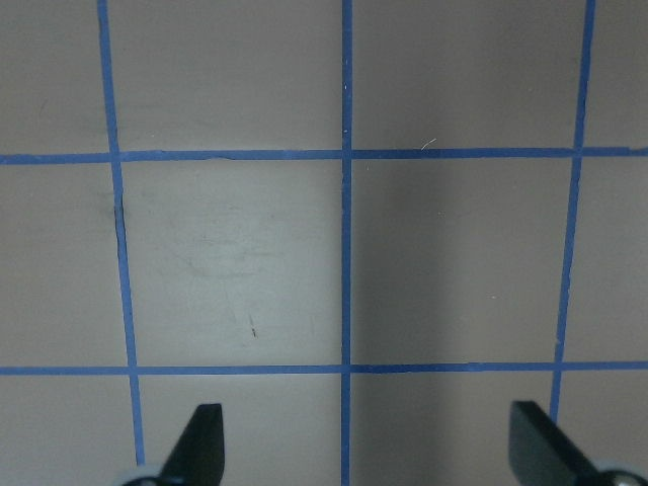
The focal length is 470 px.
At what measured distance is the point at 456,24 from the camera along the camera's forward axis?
1.522 ft

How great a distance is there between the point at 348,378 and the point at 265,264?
0.161m

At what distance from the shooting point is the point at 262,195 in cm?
49.4

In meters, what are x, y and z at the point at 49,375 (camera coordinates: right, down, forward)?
(-0.317, 0.151, 0.529)

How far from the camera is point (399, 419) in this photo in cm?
54.2

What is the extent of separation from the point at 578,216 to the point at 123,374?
53.1cm

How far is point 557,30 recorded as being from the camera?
46.5 cm

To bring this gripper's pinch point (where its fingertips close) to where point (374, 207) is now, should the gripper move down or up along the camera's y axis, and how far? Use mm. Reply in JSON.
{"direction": "up", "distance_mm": 96}

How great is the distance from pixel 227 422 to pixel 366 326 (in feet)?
0.647

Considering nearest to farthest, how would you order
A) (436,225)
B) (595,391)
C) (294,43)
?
(294,43) → (436,225) → (595,391)

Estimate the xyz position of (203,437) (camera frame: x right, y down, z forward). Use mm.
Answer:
(-33, 52, 125)

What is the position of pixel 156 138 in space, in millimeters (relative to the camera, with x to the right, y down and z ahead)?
(-178, -107, 483)

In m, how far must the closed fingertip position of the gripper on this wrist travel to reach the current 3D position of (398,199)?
0.356

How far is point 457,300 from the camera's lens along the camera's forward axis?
516 mm

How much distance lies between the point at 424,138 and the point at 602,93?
0.611 ft

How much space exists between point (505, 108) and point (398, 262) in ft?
0.633

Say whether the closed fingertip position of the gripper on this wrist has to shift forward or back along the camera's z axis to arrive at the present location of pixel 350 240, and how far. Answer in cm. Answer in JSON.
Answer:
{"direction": "forward", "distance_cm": 34.3}

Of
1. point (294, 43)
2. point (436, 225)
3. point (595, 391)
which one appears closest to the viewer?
point (294, 43)

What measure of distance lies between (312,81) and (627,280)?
0.402 m

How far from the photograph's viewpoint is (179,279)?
510 millimetres

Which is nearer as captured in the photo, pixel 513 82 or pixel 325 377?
pixel 513 82

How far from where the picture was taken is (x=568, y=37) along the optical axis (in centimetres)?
46.6

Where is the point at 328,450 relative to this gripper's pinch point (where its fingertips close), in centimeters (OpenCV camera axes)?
(-1.2, 18.5, 38.8)

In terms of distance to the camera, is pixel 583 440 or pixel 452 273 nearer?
pixel 452 273

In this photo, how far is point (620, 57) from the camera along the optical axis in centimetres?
47.0

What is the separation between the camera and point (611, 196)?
49.6 cm

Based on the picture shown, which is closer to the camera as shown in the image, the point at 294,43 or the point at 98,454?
the point at 294,43
